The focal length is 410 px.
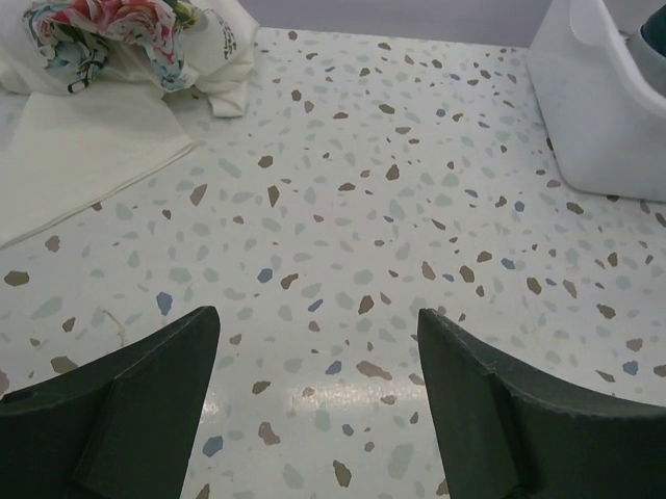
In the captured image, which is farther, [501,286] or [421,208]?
[421,208]

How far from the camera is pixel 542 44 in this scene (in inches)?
20.98

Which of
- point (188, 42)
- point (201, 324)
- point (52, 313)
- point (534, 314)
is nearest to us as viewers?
point (201, 324)

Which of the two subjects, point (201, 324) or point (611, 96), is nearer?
point (201, 324)

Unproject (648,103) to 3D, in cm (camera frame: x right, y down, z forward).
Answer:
(26.7, -12.9, 34.7)

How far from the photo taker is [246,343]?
0.338m

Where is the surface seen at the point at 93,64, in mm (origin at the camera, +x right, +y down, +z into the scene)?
(-239, -182, 388)

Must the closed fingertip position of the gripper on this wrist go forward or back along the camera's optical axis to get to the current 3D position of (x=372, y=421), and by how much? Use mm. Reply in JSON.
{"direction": "forward", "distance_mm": 175}

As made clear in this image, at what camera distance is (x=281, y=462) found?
0.984ft

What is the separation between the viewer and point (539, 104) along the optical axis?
0.537 meters

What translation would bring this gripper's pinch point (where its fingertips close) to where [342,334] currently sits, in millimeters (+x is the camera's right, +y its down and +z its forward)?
(11, 47, 206)

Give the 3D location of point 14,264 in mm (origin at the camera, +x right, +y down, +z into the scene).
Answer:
(-278, 10, 342)

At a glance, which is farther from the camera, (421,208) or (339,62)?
(339,62)

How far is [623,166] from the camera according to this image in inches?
16.73

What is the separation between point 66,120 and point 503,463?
18.73 inches

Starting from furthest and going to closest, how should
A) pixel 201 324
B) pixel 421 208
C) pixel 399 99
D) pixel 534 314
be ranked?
pixel 399 99 > pixel 421 208 > pixel 534 314 > pixel 201 324

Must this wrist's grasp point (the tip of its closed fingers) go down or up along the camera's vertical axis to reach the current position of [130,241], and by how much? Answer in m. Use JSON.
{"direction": "up", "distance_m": 0.035}

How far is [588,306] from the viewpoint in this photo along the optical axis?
40.6 cm

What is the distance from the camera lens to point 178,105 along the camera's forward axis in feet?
1.491

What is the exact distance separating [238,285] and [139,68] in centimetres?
24.2

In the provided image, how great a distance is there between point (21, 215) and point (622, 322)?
0.579 meters

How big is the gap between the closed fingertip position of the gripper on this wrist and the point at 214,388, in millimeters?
209

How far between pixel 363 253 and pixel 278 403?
0.159m

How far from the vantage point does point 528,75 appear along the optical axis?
1.909ft

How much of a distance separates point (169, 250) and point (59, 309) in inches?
3.83

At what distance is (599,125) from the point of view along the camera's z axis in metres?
0.408

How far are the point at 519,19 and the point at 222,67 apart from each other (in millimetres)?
458
